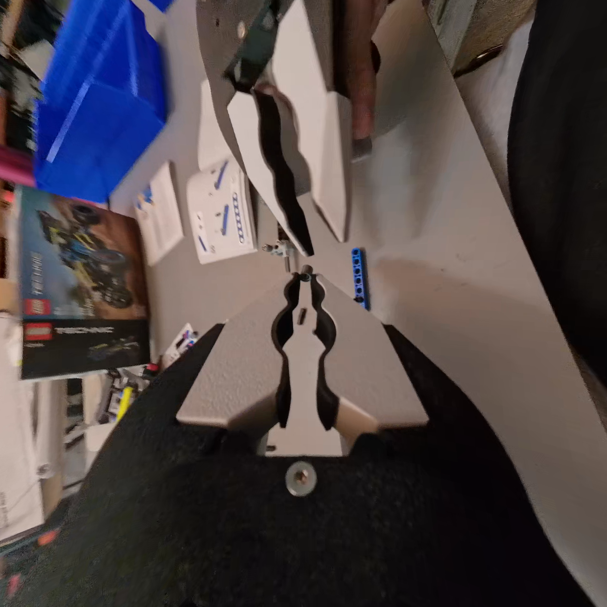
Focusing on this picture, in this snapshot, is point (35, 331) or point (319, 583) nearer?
point (319, 583)

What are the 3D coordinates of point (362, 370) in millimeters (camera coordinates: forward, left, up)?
(78, -18, -21)

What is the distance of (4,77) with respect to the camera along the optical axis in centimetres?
408.6

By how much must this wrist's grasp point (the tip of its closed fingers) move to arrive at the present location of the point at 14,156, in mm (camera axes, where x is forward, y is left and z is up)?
(319, 535, 257)

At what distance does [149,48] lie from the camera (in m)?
0.42

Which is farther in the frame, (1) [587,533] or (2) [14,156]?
(2) [14,156]

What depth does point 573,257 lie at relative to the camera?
0.14 metres

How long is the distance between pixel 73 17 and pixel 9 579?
2.17 m

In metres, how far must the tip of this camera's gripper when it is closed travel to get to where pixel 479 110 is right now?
0.22

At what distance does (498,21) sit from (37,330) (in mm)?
1259

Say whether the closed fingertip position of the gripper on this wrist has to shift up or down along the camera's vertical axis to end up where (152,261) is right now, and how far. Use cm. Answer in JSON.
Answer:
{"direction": "up", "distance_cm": 5.3}

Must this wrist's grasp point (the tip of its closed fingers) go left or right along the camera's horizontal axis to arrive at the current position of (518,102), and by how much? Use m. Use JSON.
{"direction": "right", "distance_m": 0.152}

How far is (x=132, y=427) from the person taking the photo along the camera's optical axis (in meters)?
0.06

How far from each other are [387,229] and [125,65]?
0.62m

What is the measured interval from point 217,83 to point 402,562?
21.9cm

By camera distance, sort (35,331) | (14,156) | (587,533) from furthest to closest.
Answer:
(14,156) > (35,331) > (587,533)

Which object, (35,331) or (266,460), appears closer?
(266,460)

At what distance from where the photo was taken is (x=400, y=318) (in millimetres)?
195

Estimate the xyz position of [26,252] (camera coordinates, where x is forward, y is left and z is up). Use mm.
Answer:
(316, 344, 64)

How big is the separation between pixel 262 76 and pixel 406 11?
0.16 metres

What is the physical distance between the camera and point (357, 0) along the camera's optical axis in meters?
0.12

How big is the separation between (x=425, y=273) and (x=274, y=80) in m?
0.15

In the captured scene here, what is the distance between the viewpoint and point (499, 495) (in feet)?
0.17

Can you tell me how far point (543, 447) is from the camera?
0.15 metres

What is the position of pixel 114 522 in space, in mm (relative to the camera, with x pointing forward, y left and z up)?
(45, 34, -39)

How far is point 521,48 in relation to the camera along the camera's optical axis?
20.4cm

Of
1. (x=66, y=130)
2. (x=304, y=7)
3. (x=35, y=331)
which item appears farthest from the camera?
(x=66, y=130)
